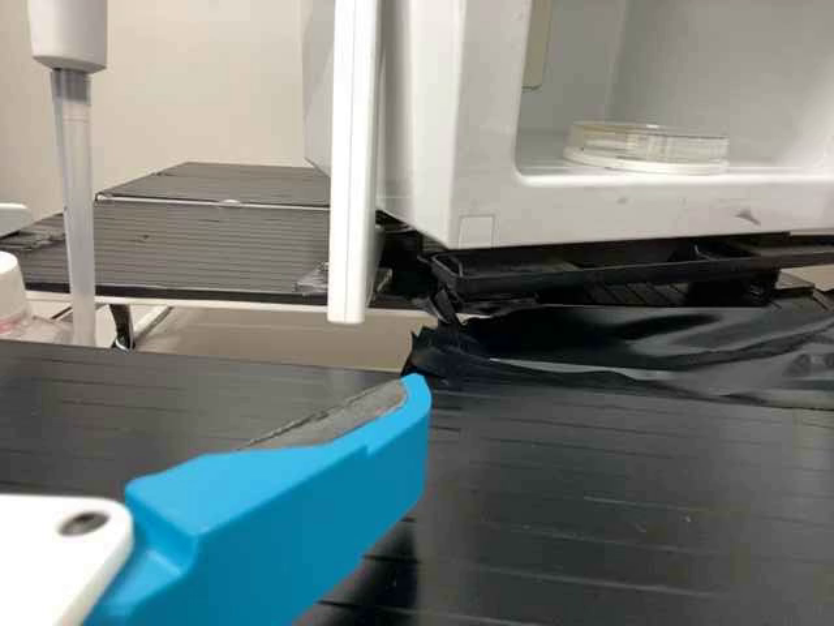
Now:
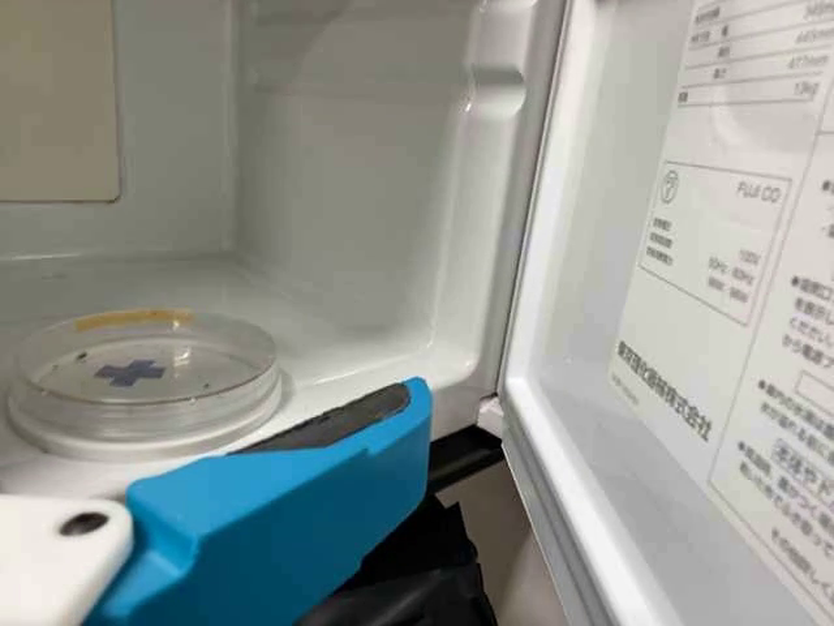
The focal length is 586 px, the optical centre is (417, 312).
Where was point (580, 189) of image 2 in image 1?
out of view
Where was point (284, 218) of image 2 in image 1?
[660, 85]
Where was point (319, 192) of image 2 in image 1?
[700, 57]
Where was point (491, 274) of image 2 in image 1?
out of view
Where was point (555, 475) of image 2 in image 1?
out of view
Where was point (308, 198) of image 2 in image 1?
[687, 64]
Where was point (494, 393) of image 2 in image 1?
out of view
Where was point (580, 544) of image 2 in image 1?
out of view
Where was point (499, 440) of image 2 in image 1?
out of view
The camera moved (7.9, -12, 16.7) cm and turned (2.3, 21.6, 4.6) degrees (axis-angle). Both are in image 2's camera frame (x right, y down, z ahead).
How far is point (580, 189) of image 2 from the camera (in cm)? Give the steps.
Match in image 1: out of view, so can't triangulate
Estimated depth ≈ 24.0 cm
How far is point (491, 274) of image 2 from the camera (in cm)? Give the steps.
Match in image 1: out of view, so can't triangulate
Estimated depth ≈ 28.4 cm
